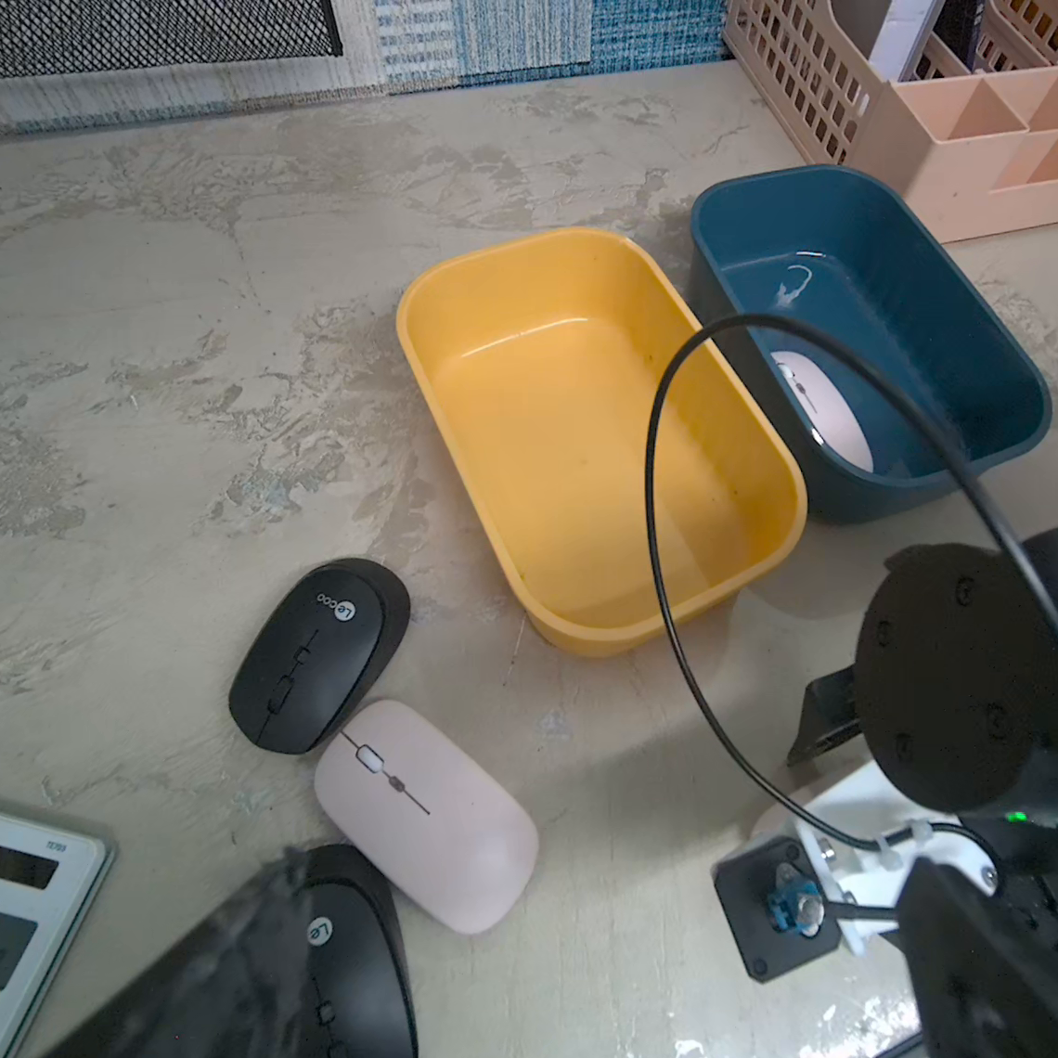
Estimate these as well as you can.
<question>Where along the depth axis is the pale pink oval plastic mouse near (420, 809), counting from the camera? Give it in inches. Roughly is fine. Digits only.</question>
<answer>11</answer>
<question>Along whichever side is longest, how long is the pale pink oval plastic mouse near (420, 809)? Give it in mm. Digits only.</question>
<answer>109</answer>
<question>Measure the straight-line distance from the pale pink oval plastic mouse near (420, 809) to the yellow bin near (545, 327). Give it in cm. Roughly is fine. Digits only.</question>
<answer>29</answer>
